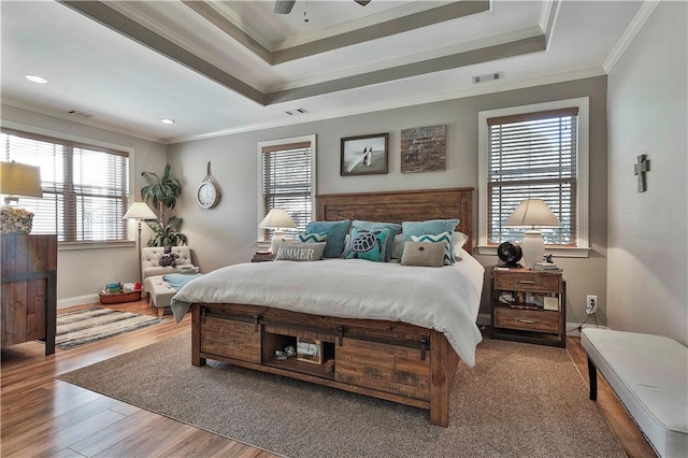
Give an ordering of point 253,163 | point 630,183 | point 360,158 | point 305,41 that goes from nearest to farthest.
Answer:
point 630,183 < point 305,41 < point 360,158 < point 253,163

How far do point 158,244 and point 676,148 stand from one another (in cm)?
621

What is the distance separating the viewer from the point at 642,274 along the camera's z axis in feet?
8.18

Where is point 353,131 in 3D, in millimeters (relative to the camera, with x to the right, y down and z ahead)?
(122, -1294, 4391)

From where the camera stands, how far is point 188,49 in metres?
3.14

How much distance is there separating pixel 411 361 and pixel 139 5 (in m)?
3.28

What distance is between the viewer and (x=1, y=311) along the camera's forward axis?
8.44 feet

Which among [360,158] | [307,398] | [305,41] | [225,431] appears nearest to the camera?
[225,431]

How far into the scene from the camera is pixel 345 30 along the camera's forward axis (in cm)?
314

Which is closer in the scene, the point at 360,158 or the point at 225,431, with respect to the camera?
the point at 225,431

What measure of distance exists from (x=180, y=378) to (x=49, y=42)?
9.57 ft

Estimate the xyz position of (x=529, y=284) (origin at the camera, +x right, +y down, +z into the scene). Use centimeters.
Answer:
(172, 51, 305)

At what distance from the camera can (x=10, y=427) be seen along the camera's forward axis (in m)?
1.78

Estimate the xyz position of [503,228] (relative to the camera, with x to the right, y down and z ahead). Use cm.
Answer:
(175, -1, 361)

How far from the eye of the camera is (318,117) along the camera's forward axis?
4.55m

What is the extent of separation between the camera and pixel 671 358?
5.29 ft

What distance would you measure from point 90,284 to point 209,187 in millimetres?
2170

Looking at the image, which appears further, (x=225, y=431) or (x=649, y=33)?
(x=649, y=33)

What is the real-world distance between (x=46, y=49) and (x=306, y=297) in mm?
3137

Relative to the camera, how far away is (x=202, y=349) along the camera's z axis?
8.38 feet

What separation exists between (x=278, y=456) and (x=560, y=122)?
12.5ft

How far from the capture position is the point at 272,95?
13.6 feet
